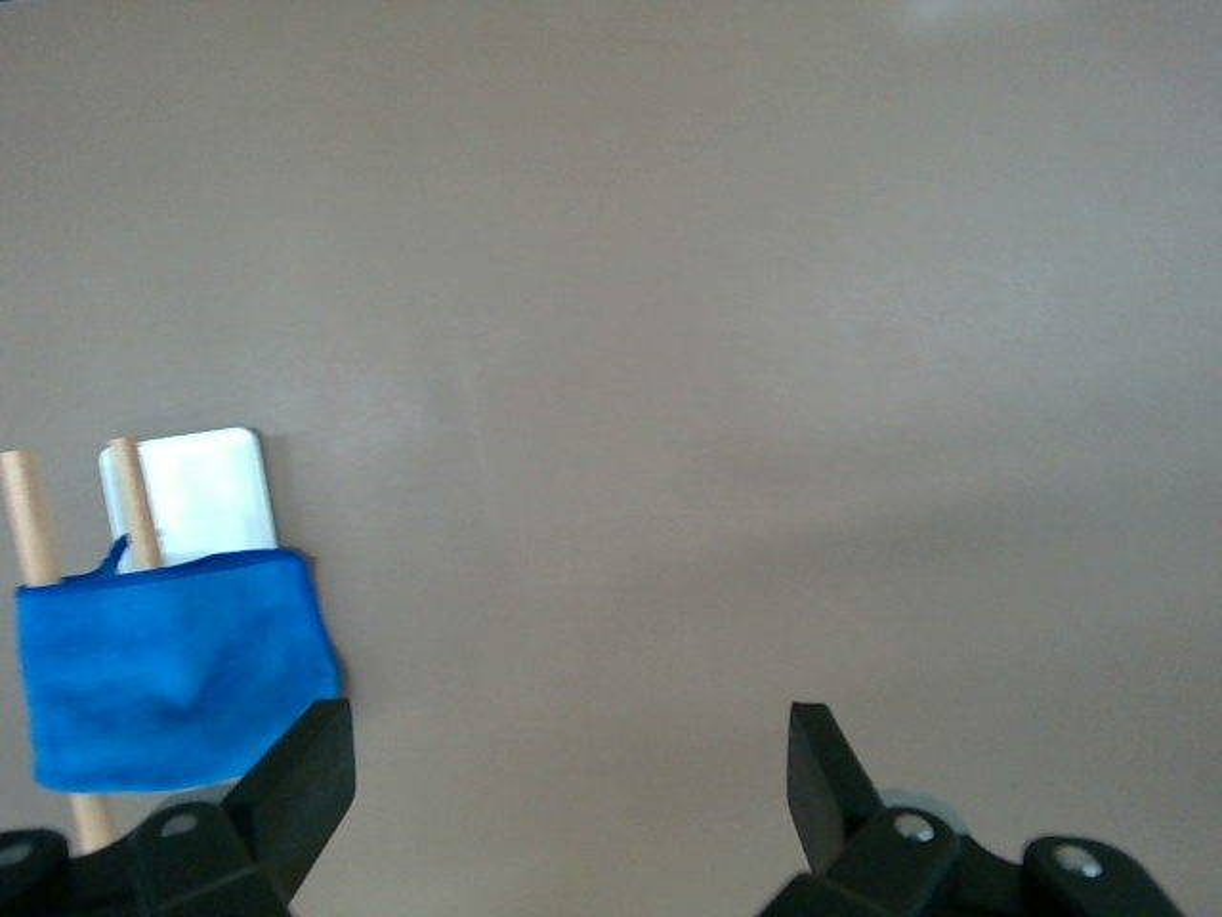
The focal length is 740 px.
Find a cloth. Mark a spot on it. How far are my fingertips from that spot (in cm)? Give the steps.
Where the fingertips would meet: at (570, 746), depth ≈ 16.4 cm
Cloth: at (167, 677), depth ≈ 42.3 cm
Forward = object depth - fingertip depth = 42.3 - 16.4 = 25.9 cm
Right of the fingertips ≈ -24.9 cm
Down from the fingertips ≈ 5.9 cm
Distance = √(forward² + right² + down²) = √(25.9² + (-24.9)² + 5.9²) = 36.4 cm
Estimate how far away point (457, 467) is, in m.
0.535
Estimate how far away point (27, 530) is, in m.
0.390
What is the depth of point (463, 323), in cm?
52.9
